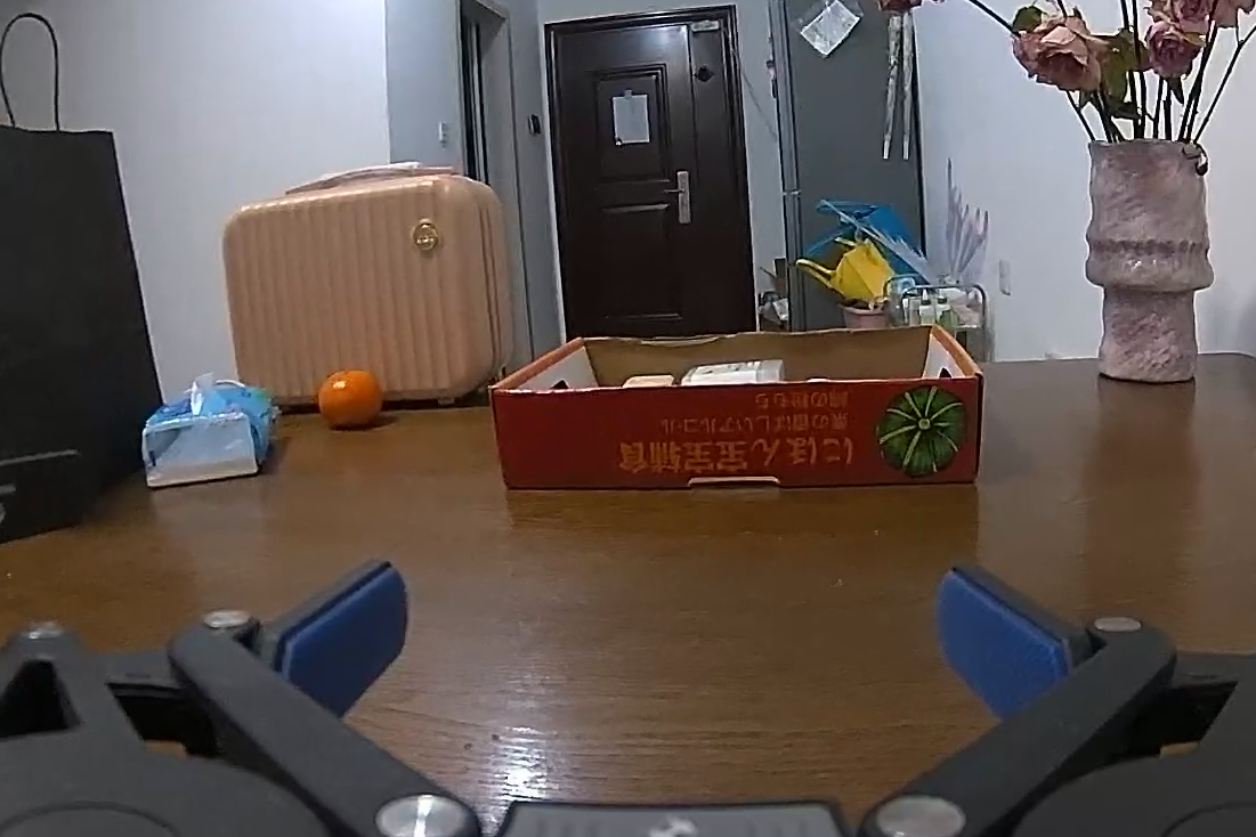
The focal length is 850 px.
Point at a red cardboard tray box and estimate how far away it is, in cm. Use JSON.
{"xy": [866, 405], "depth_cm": 53.2}
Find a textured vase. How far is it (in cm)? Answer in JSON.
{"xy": [1144, 235], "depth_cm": 72.4}
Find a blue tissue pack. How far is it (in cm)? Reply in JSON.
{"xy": [213, 431], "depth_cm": 63.3}
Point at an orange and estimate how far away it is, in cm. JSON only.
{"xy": [353, 395], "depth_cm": 78.4}
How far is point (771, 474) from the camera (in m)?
0.552
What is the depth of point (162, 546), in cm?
49.3
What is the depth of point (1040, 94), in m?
1.687
